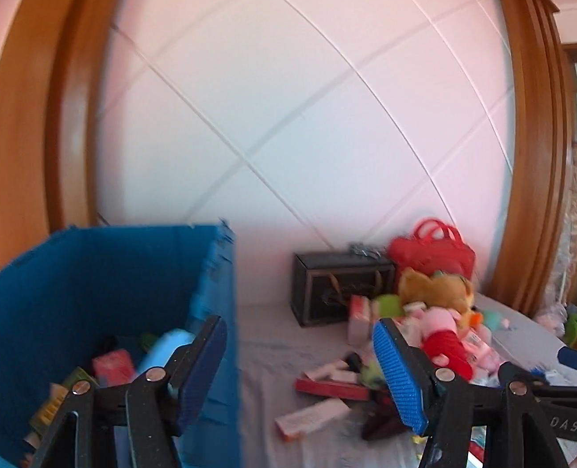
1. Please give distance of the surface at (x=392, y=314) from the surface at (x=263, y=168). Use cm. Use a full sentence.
The straight-line distance between the surface at (x=392, y=314) and the surface at (x=263, y=168) is 50.5cm.
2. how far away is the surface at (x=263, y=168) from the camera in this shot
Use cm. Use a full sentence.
The camera's distance to the surface at (x=263, y=168) comes out to 71.5cm.
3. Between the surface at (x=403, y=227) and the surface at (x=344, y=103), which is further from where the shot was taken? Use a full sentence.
Measured from the camera, the farther of the surface at (x=344, y=103) and the surface at (x=403, y=227) is the surface at (x=403, y=227).
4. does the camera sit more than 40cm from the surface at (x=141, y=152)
yes
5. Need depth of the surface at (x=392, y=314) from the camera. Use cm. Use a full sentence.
Measured from the camera, the surface at (x=392, y=314) is 61.7cm away.
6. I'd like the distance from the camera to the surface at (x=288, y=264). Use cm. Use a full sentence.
The picture puts the surface at (x=288, y=264) at a depth of 80.1cm.
